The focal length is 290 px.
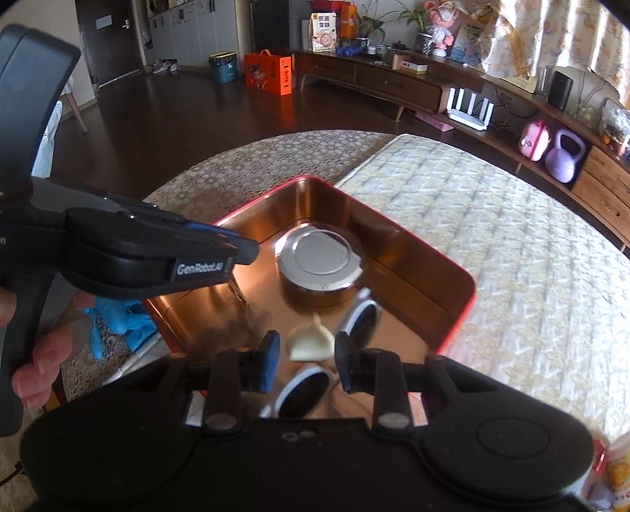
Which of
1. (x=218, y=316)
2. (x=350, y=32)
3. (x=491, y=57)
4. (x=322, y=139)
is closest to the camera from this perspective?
(x=218, y=316)

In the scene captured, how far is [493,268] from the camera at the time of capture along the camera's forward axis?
274 millimetres

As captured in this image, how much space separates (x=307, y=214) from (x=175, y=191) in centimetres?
20.5

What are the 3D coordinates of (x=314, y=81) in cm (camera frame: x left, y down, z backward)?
(-4.0, -146.7, -197.0)

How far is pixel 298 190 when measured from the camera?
0.881 feet

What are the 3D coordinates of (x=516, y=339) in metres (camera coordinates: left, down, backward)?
(-0.197, 0.067, -0.221)

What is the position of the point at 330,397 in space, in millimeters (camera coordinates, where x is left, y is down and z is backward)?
(-16, 92, -197)

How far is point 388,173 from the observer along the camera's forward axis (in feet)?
1.228

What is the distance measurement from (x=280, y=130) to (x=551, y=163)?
4.894ft

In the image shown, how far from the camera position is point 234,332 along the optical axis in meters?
0.232

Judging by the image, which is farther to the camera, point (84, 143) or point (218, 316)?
point (84, 143)

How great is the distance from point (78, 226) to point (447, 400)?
4.69 inches

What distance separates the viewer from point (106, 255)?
77 millimetres

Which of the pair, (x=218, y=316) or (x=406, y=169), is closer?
(x=218, y=316)

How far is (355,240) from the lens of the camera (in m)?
0.254

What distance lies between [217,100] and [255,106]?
44.1 cm

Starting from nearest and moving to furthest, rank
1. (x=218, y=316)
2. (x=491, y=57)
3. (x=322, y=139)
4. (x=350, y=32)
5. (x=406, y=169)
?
(x=218, y=316)
(x=406, y=169)
(x=322, y=139)
(x=491, y=57)
(x=350, y=32)

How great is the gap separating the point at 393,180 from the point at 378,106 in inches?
68.69

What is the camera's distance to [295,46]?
1.715 m

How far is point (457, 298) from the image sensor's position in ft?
0.675

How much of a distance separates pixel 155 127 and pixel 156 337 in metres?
2.113

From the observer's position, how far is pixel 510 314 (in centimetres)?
23.8

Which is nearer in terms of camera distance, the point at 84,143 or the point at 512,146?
the point at 512,146
